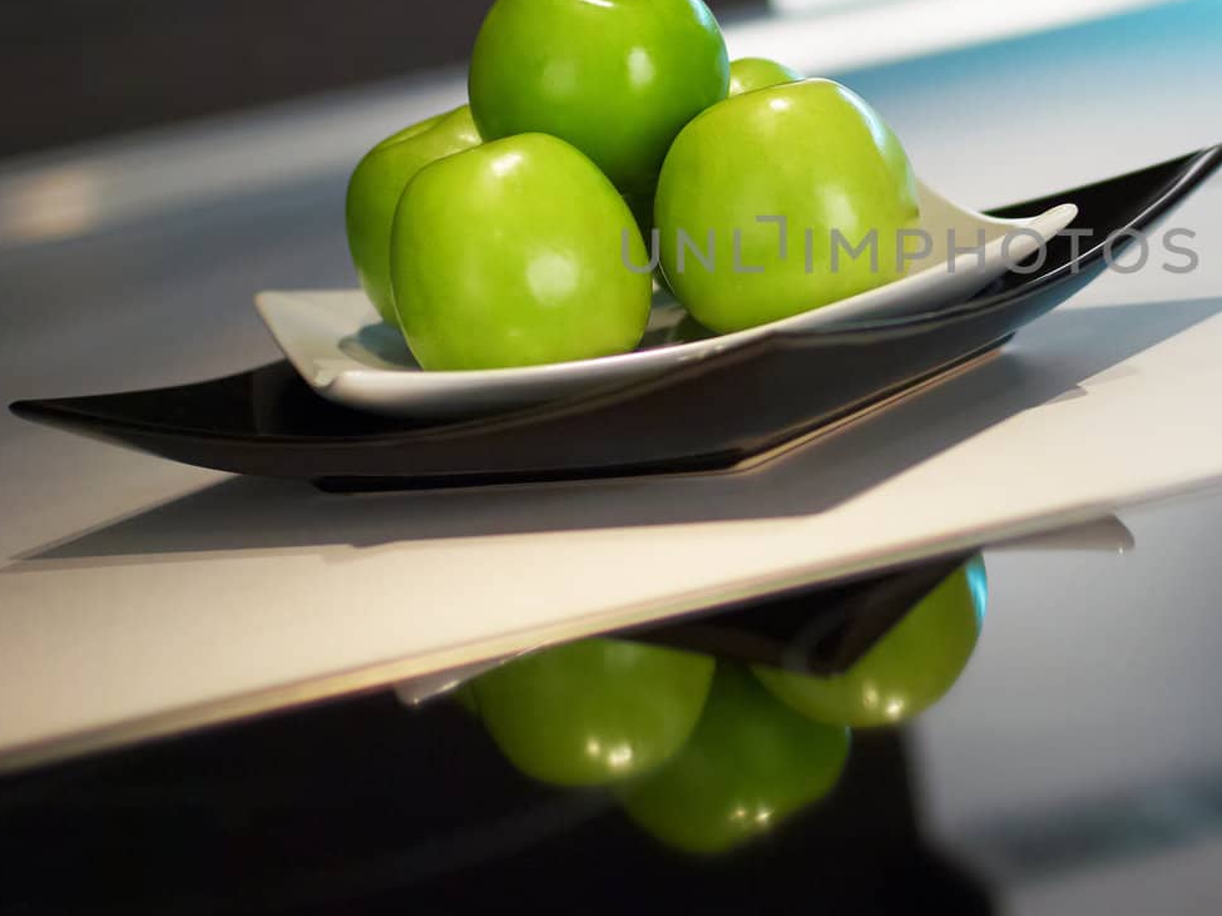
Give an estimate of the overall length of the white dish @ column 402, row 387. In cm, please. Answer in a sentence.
End to end, the white dish @ column 402, row 387 spans about 22.9 centimetres.
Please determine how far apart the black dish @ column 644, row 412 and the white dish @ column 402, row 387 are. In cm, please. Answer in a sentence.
The black dish @ column 644, row 412 and the white dish @ column 402, row 387 sit about 7.4 centimetres from each other.
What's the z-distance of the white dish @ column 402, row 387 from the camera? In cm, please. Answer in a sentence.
Seen from the camera, the white dish @ column 402, row 387 lies at a depth of 80.5 centimetres.
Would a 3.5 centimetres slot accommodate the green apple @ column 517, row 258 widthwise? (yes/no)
No
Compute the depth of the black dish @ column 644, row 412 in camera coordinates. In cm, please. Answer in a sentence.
The black dish @ column 644, row 412 has a depth from the camera of 78.1 centimetres.
